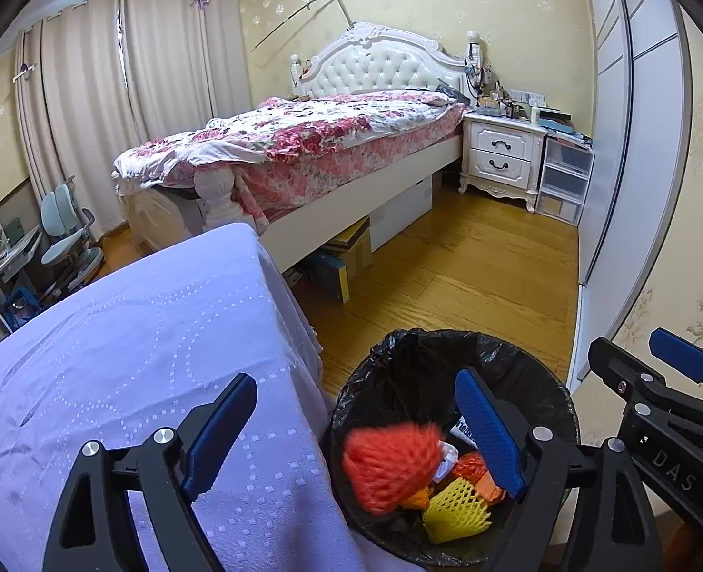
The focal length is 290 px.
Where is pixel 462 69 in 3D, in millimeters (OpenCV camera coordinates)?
(790, -1559, 1558)

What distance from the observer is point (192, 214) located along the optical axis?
0.795m

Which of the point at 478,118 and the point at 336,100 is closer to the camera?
the point at 478,118

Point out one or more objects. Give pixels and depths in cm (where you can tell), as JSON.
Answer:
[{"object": "bed", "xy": [302, 138], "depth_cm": 71.7}, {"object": "black-lined trash bin", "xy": [398, 358], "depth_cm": 32.5}, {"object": "lilac-clothed table", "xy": [136, 358], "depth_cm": 19.2}, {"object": "red foam fruit net", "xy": [389, 463]}, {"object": "white nightstand", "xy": [502, 153], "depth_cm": 147.2}, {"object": "sliding wardrobe", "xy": [637, 167]}]

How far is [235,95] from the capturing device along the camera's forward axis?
2.523 metres

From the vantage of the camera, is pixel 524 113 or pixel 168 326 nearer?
pixel 168 326

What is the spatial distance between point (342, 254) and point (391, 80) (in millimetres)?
1800

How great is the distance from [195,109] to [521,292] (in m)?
3.142

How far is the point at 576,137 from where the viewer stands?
1.160 metres

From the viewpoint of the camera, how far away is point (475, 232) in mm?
1416

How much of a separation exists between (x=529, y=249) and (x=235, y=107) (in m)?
3.094

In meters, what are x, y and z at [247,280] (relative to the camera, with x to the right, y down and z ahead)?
(-0.094, -0.005, 0.253)

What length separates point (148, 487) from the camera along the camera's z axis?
0.045 m

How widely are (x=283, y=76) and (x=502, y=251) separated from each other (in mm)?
2912

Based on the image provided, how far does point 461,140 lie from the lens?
1.653 metres

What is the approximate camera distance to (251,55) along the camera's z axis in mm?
2401

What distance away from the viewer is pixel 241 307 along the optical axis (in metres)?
0.225
